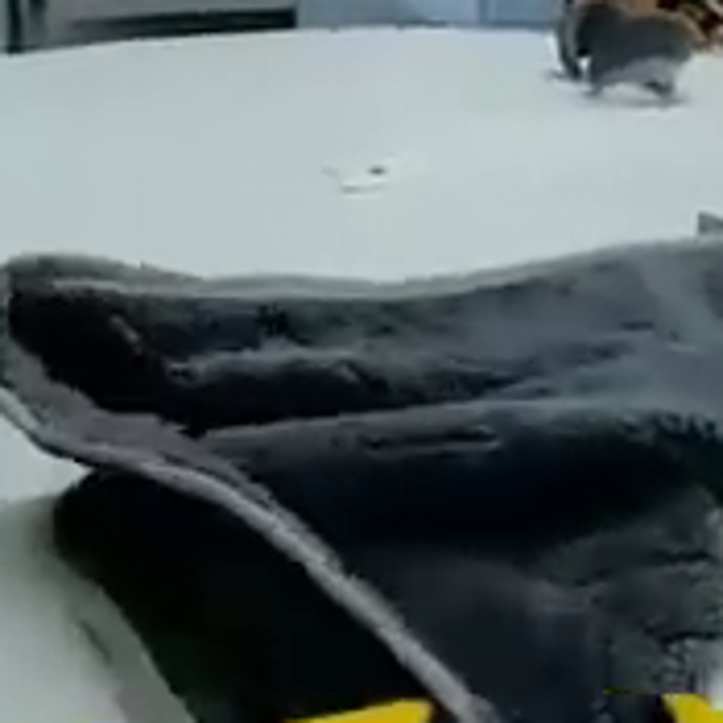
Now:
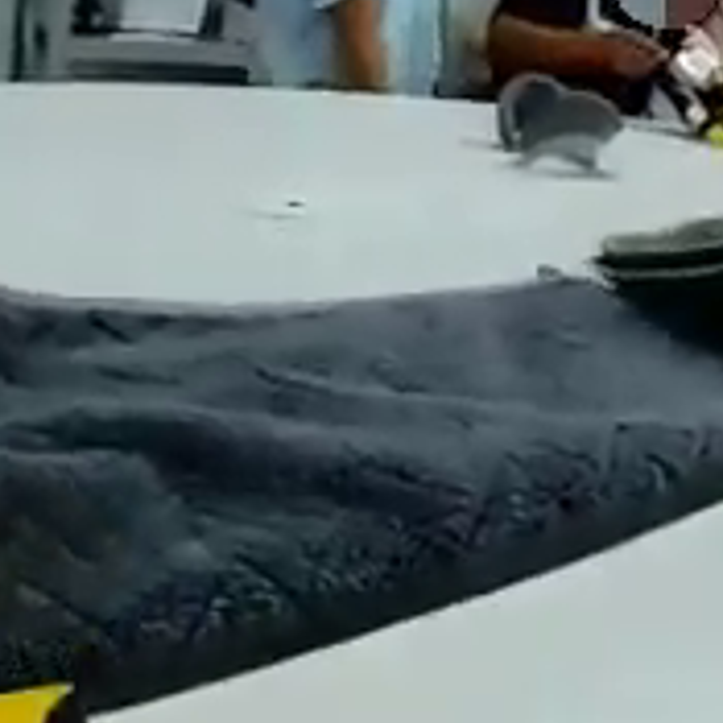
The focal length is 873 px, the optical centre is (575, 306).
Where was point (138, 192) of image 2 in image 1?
[188, 171]
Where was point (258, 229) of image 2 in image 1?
[347, 206]
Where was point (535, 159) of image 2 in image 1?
[607, 87]
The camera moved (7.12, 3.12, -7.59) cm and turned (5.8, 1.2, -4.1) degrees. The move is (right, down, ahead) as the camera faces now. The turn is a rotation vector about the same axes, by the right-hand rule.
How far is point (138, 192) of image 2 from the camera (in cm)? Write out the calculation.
Same point in image 1: (188, 171)
Lens distortion: too large to triangulate
Depth by eye ≈ 53.4 cm
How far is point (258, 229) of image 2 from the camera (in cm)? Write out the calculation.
Same point in image 1: (347, 206)
Lens distortion: too large to triangulate
Depth by eye ≈ 50.2 cm
